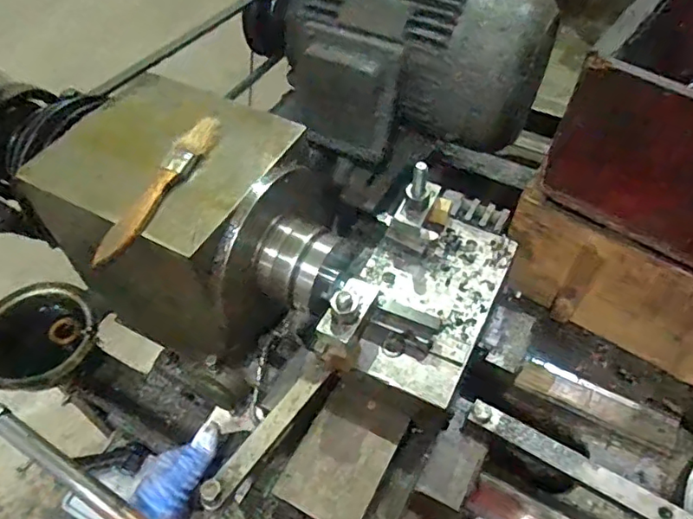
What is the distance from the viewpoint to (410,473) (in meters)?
0.433

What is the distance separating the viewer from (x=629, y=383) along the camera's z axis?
626 millimetres

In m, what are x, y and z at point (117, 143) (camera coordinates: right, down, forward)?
(-0.192, -0.098, 0.466)

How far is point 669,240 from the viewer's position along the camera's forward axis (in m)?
0.523

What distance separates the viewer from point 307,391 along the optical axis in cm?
44.4

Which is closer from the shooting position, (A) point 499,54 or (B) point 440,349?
(B) point 440,349

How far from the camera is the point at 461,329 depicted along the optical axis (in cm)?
44.9

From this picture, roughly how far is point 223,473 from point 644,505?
310mm

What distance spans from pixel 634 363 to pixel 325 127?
46.5 cm

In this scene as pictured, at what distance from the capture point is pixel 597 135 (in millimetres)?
497

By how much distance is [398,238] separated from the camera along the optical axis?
49.9 cm

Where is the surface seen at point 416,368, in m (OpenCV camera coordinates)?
(0.054, 0.084, 0.431)

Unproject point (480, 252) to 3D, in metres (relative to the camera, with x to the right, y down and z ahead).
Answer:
(0.120, -0.007, 0.498)

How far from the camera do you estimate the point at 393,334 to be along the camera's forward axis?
44.6cm

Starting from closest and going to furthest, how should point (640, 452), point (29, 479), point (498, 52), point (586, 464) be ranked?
1. point (586, 464)
2. point (640, 452)
3. point (498, 52)
4. point (29, 479)

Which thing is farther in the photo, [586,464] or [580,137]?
[580,137]

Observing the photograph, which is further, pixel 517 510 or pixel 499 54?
pixel 499 54

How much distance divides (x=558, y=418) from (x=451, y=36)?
40.8 centimetres

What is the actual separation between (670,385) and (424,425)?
0.368m

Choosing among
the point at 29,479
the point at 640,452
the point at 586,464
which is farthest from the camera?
the point at 29,479

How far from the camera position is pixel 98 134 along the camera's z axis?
1.502ft

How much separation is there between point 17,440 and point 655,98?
58.7cm

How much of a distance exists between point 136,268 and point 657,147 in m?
0.485
